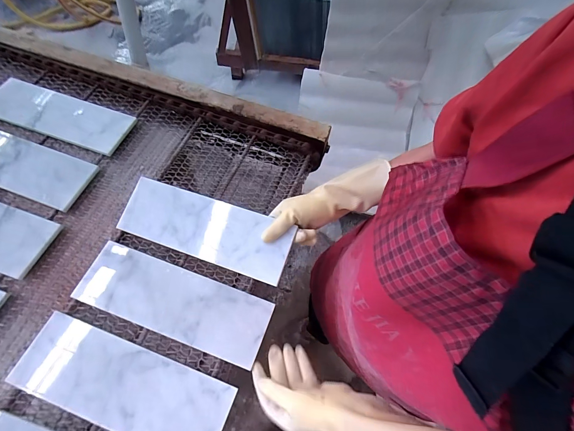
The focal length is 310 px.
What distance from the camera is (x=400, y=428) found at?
0.334 meters

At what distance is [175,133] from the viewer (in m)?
0.686

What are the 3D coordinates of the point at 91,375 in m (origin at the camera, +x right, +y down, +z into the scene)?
(-0.282, 0.231, 0.441)

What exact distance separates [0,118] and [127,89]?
0.268 metres

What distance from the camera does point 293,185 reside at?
64.3cm

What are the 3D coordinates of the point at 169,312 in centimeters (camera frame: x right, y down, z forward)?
(-18.8, 15.5, 48.8)

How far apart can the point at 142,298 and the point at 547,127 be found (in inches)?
20.98

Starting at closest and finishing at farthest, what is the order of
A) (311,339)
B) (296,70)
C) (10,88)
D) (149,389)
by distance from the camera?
1. (149,389)
2. (10,88)
3. (311,339)
4. (296,70)

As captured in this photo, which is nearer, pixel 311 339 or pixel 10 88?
pixel 10 88

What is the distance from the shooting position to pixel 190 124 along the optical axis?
699 millimetres

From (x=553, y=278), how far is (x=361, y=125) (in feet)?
5.206

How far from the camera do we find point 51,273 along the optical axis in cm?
52.7

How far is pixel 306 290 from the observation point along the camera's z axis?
1.309 meters

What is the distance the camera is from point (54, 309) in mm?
502

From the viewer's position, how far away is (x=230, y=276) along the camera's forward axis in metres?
0.534

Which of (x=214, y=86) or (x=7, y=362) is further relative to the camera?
(x=214, y=86)

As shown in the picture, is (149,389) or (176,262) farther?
(176,262)

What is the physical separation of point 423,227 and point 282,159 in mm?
488

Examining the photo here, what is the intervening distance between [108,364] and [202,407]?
0.152 m

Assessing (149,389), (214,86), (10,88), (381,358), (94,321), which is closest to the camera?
(381,358)

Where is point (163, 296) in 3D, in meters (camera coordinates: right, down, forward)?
(-0.201, 0.132, 0.498)

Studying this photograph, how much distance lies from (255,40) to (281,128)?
5.127 ft

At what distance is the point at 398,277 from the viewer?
0.249 metres
